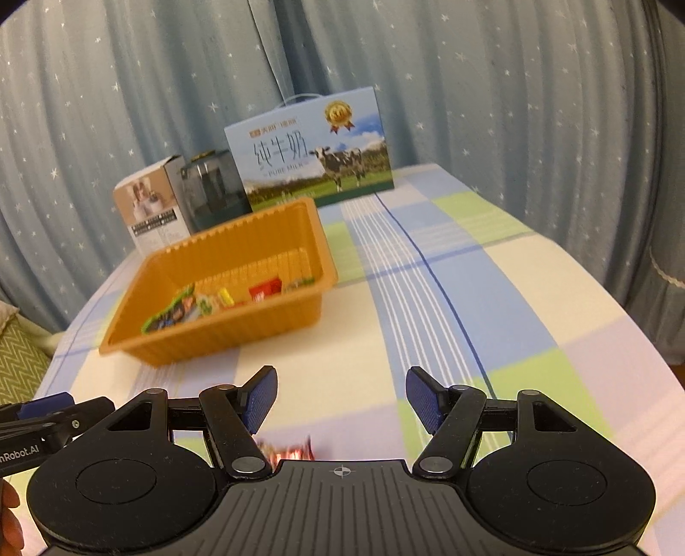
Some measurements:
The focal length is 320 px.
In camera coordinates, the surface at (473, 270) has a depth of 13.3 in.
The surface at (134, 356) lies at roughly 11.6 in from the camera.
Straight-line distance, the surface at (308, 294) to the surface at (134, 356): 8.5 in.
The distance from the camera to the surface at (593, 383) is 7.4 in.
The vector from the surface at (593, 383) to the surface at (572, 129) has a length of 36.6 in.
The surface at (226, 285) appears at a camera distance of 16.9 in.
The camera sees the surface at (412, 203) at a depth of 20.0 in.
